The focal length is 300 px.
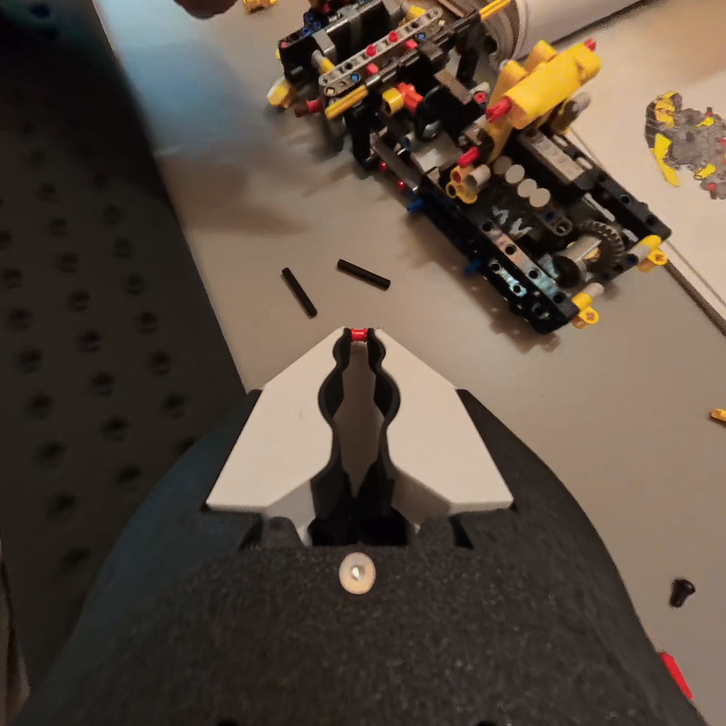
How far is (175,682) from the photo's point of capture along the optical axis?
1.54 inches

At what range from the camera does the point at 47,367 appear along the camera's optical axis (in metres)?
0.132

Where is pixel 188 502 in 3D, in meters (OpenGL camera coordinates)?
(-0.037, -0.029, -0.064)

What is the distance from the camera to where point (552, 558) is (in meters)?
0.055

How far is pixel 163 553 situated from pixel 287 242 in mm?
159

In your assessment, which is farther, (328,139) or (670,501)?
(328,139)

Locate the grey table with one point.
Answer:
[484, 371]

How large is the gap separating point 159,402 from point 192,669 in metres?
0.117

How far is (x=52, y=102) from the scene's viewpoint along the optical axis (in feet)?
0.548

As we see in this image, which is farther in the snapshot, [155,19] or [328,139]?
[155,19]

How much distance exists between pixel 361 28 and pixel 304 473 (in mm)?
249

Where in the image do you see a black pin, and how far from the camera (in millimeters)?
(681, 591), 135 millimeters

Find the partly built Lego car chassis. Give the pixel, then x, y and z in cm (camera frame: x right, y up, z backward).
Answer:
(471, 157), at (4.7, 8.9, -13.1)

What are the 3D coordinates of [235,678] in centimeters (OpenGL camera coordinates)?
(-1.7, -4.1, -4.0)

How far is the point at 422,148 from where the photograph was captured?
0.167 m

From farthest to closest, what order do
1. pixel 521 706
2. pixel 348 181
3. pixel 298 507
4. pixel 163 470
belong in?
1. pixel 348 181
2. pixel 163 470
3. pixel 298 507
4. pixel 521 706

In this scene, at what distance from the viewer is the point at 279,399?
92mm

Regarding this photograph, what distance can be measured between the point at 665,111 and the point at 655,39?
0.195 ft

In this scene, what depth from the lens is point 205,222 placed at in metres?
0.178

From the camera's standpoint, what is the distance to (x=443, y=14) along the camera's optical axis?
0.212 meters
